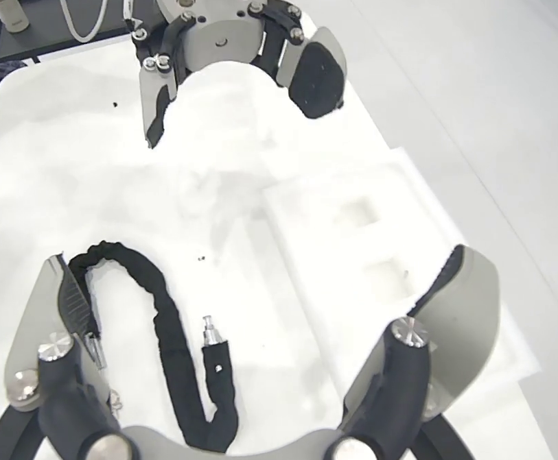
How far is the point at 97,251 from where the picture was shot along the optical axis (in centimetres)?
40.2

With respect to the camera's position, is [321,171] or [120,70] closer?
[321,171]

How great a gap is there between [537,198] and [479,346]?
1435 millimetres

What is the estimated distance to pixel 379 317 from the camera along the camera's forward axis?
374 millimetres

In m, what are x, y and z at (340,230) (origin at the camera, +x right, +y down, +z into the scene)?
(0.074, 0.002, 0.418)

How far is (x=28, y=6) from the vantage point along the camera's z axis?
908 millimetres

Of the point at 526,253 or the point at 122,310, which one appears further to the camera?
the point at 526,253

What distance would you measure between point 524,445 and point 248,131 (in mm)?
527

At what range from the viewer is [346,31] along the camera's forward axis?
5.160ft

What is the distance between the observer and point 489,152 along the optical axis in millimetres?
1294

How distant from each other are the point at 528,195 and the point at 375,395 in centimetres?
144.7

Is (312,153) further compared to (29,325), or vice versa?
(312,153)

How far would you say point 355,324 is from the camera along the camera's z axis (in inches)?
14.48

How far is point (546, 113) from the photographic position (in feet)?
4.594

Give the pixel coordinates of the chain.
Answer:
(172, 327)

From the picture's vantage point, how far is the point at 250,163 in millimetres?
490

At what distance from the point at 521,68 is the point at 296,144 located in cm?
157.7

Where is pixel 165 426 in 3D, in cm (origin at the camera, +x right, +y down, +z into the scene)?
(-12.6, 21.6, 33.7)
